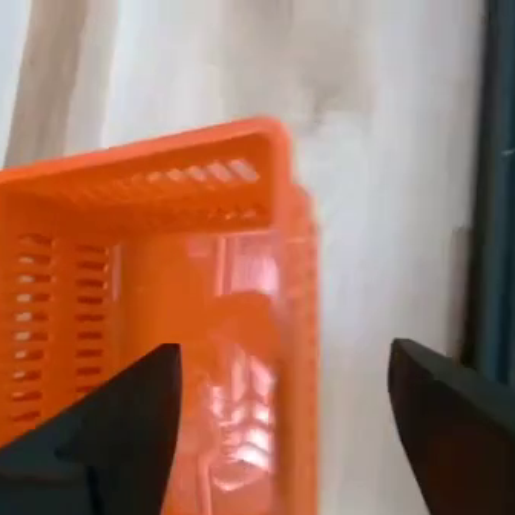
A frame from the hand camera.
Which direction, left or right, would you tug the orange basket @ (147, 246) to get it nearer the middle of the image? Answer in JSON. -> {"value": "right"}
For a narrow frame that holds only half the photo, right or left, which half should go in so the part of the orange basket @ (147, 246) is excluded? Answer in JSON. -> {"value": "right"}
